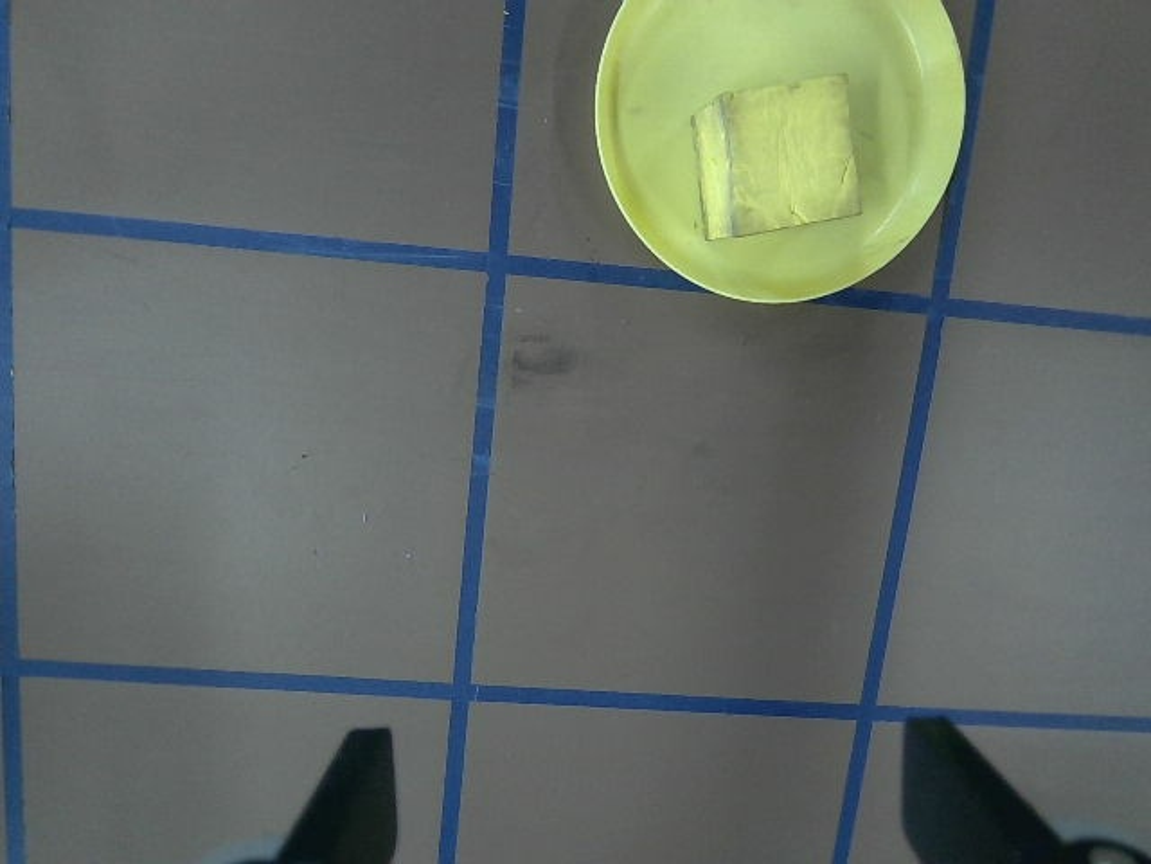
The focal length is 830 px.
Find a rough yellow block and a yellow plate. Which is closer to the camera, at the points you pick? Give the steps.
Rough yellow block: at (774, 144), depth ≈ 36.5 cm
Yellow plate: at (673, 53), depth ≈ 40.9 cm
Compare the depths: 36.5 < 40.9
Answer: rough yellow block
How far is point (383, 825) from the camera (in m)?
0.137
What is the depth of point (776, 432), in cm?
45.3
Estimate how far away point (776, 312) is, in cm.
44.0
